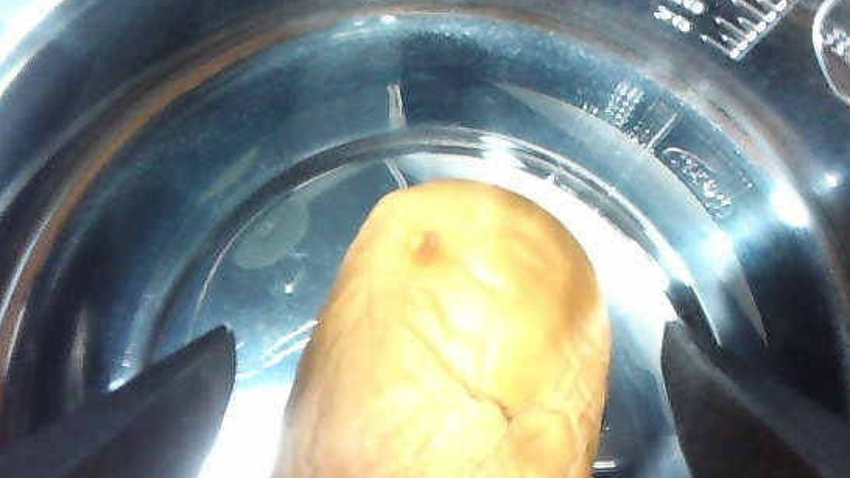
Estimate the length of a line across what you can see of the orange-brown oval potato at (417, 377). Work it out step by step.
Real span ≈ 4.6 cm
Edges: (304, 355), (601, 414)
Span in the image = √((601 − 304)² + (414 − 355)²) = 303 px
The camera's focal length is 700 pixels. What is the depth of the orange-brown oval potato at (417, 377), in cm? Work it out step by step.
Distance from the camera = focal length × real span ÷ span in the image = 700 × 4.6 ÷ 303 = 10.6 cm
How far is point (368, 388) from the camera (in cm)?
10.0
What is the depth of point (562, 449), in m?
0.102
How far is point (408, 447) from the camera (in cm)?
9.8
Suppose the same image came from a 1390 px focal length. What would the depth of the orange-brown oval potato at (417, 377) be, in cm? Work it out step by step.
Distance from the camera = focal length × real span ÷ span in the image = 1390 × 4.6 ÷ 303 = 21.1 cm
